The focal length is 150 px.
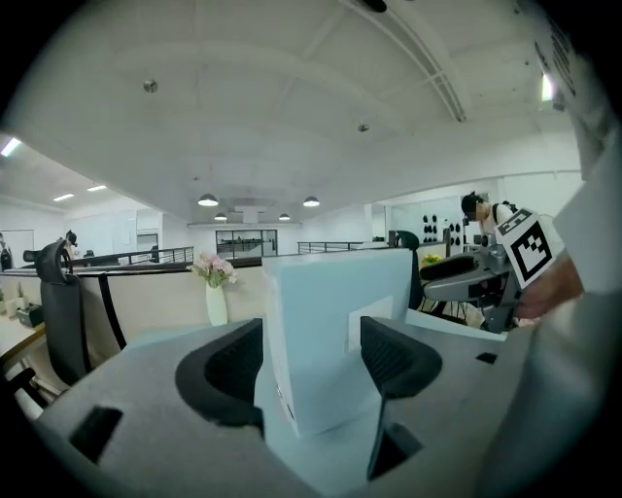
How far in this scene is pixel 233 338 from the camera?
0.058 metres

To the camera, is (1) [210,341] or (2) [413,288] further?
(2) [413,288]

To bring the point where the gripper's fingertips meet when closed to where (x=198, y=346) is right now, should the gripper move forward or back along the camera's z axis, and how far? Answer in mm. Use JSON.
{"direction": "back", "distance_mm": 65}

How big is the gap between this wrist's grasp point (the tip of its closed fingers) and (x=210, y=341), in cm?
8.0

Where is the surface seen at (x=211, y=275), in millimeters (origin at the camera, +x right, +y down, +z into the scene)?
(-355, 105, 464)

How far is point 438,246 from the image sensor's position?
169.5 centimetres

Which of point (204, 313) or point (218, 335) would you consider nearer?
point (218, 335)

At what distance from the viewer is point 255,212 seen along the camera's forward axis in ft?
20.034

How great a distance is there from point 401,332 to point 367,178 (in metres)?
4.349

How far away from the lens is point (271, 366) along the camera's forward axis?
1.107 ft

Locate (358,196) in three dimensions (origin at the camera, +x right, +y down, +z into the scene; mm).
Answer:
(1414, -1468, 4087)

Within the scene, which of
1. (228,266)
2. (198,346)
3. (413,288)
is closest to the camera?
(198,346)

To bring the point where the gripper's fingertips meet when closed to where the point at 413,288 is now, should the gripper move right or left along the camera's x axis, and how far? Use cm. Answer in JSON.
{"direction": "right", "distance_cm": 75.4}

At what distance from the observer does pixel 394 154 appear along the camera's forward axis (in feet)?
9.484

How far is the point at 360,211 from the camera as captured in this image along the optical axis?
4777mm

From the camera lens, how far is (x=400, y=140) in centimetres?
267.0

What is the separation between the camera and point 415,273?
3.275ft

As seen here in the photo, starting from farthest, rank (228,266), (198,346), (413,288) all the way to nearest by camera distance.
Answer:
(413,288), (228,266), (198,346)

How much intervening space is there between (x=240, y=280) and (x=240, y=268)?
0.167 ft

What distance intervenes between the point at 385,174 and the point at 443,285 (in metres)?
3.987

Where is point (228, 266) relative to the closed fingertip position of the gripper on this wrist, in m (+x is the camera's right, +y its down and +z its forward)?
(-0.306, 0.018, 0.384)

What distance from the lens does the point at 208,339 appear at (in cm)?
5.1

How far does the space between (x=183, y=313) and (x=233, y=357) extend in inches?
26.66

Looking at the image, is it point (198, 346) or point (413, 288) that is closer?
point (198, 346)

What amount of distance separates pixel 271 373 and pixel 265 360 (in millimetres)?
55

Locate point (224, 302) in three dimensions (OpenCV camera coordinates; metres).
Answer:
(-0.348, 0.224, 0.521)

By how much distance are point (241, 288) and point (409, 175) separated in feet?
12.474
